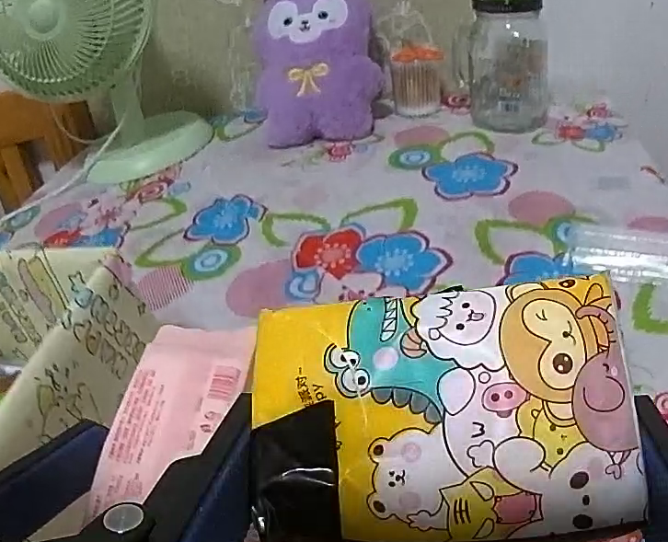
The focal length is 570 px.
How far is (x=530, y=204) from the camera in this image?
429mm

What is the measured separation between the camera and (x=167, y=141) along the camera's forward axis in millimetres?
638

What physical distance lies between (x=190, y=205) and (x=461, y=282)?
0.28 m

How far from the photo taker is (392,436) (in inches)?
3.80

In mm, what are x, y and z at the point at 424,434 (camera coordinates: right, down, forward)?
(15, 29, 95)

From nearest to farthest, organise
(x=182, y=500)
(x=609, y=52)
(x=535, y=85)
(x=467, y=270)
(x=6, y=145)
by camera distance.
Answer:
(x=182, y=500)
(x=467, y=270)
(x=535, y=85)
(x=609, y=52)
(x=6, y=145)

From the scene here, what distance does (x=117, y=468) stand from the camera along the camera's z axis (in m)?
0.15

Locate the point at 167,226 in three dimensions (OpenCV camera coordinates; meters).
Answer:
(-0.153, -0.039, 0.502)

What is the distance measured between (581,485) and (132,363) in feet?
0.80

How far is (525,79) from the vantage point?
1.704 feet

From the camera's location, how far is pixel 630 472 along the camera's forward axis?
8.3 centimetres

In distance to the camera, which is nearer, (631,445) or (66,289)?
(631,445)

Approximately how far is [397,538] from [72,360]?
0.19 meters

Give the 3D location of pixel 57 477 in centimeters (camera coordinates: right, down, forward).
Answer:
(-7.7, 5.4, 13.3)

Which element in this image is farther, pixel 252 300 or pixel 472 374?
pixel 252 300

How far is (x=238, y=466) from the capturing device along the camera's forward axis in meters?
0.10

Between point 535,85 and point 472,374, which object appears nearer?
point 472,374

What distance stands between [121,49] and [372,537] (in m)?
0.55

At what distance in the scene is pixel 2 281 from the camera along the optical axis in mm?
306

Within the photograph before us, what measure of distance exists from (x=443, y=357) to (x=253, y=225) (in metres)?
0.39

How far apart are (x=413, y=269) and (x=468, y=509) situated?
0.990 feet

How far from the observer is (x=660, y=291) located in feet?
1.06

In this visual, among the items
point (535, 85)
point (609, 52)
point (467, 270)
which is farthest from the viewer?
point (609, 52)
